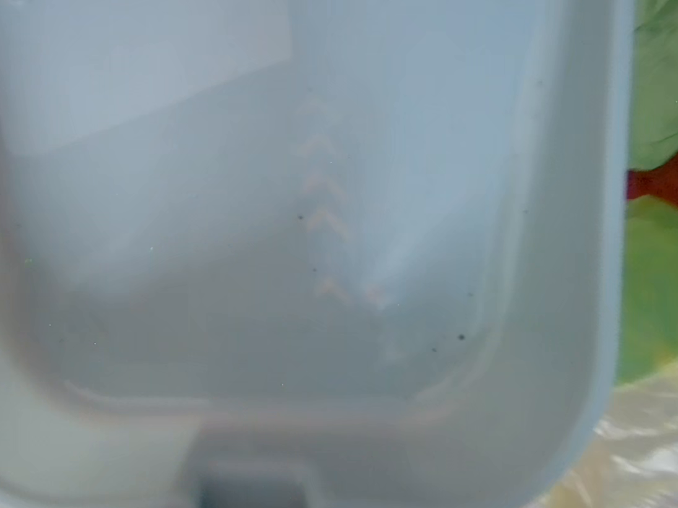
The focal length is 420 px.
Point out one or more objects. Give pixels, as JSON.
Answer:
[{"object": "dustpan", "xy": [252, 166]}]

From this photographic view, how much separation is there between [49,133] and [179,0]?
0.137ft

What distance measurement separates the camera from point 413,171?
4.31 inches

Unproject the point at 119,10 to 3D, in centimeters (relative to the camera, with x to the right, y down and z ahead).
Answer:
(-5.0, -5.2, 8.4)

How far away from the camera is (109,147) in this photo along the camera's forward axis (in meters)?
0.089

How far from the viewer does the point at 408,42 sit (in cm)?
10.2

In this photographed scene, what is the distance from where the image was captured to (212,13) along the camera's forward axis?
3.60 inches

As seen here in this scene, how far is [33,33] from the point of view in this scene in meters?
0.080

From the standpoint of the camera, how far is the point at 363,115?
104 millimetres

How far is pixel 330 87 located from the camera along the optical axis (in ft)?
0.330

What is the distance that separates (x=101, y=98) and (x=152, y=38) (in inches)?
0.68

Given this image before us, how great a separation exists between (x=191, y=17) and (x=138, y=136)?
0.029 meters

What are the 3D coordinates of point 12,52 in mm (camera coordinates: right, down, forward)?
(-73, -43, 79)

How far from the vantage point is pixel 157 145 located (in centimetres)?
9.2
